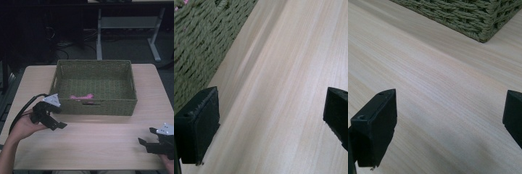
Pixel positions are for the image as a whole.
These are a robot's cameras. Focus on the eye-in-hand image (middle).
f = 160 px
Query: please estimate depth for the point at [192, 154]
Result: 6.9 cm
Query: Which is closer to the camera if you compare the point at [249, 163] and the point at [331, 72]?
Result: the point at [249, 163]
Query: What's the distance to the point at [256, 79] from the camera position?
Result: 21.5 cm
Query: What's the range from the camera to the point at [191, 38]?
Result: 13.2 cm
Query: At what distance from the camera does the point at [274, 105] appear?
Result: 20.7 cm
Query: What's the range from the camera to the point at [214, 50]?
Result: 18.1 cm
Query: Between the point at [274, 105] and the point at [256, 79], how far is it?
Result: 4.3 cm
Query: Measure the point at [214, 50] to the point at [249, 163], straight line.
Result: 13.9 cm
